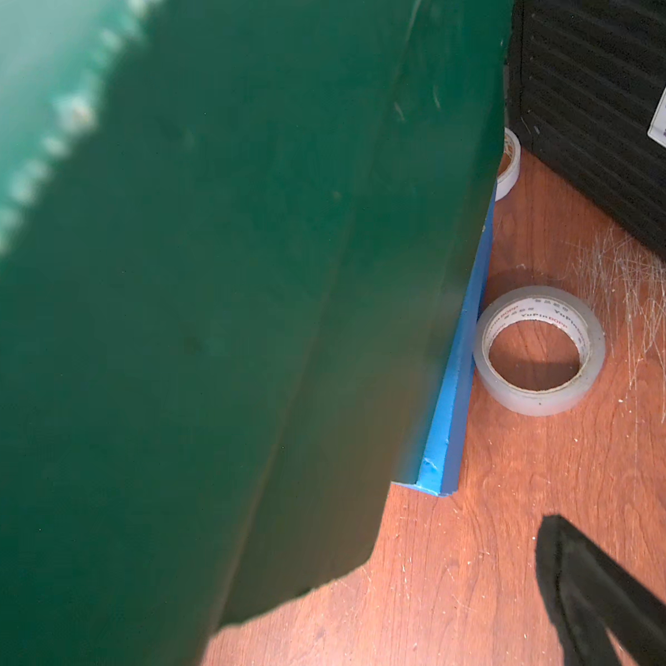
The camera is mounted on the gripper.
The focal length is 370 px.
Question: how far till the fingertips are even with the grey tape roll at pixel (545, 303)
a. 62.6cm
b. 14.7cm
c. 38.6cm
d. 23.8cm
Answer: d.

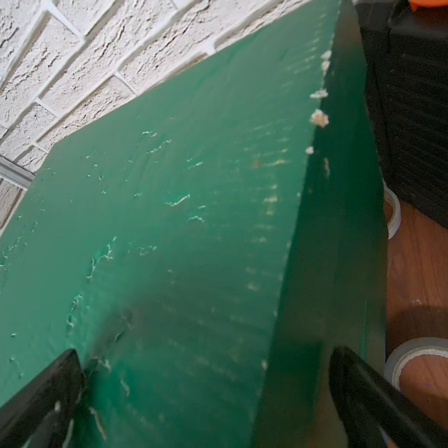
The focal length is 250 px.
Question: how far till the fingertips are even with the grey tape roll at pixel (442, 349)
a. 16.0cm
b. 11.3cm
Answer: b.

